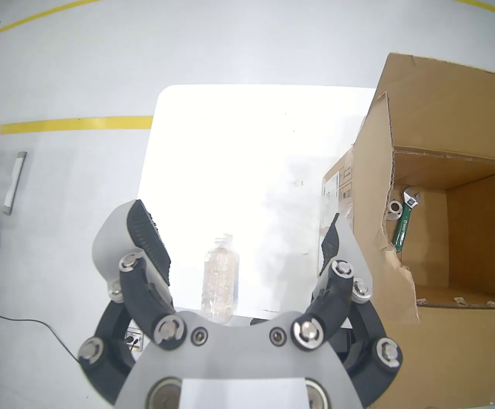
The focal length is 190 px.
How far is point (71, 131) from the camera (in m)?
1.184
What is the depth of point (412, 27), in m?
1.044
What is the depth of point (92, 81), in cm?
120.7
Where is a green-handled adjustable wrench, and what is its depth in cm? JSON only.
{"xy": [411, 200], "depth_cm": 36.6}
